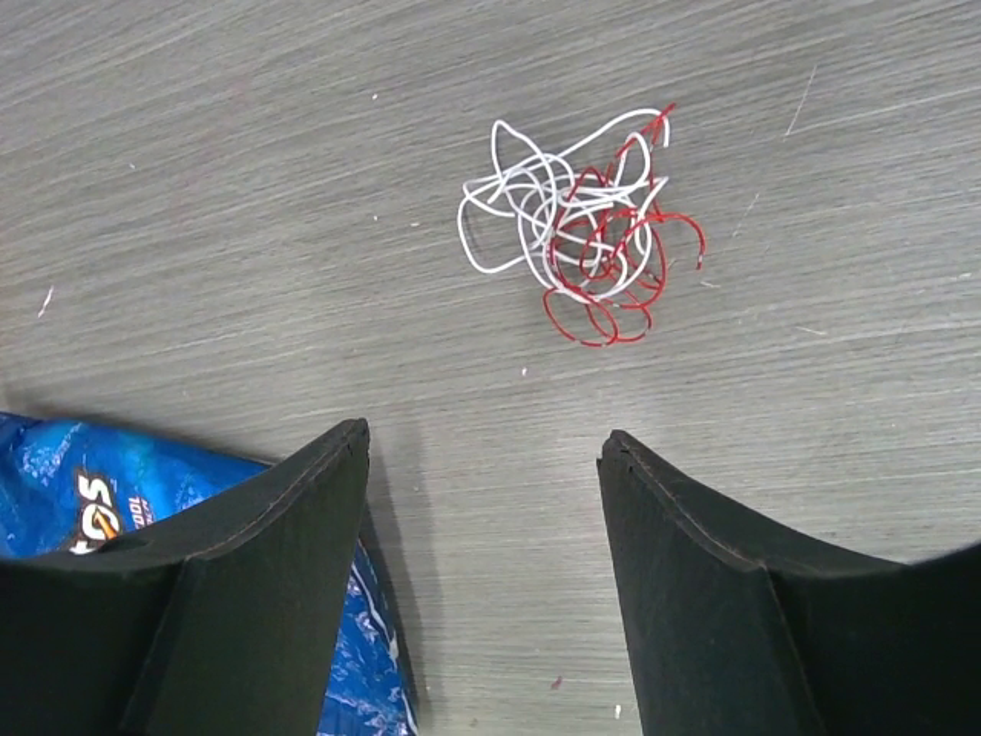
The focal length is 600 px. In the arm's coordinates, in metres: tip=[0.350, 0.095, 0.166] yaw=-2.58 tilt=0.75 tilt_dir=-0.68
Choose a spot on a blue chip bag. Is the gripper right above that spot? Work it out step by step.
Blue chip bag: pixel (83, 483)
Where the gripper would land: (577, 355)
Offset right in the image ≈ -0.294 m
Offset up in the image ≈ -0.090 m
Image right, in the arm's axes = (cos(yaw), sin(yaw)) = (cos(-2.58), sin(-2.58)) = (-0.846, -0.533)
Image up, in the arm's axes = (-sin(yaw), cos(yaw)) = (0.533, -0.846)
Move = offset right × image right + offset up × image up = -0.294 × (-0.846, -0.533) + (-0.090) × (0.533, -0.846) = (0.201, 0.233) m
Target = tip + move = (0.350, 0.095) + (0.201, 0.233) = (0.551, 0.328) m
Length of the move = √(0.201² + 0.233²) = 0.308 m
Lined up (within 0.02 m)? 0.308 ≥ 0.02, so no
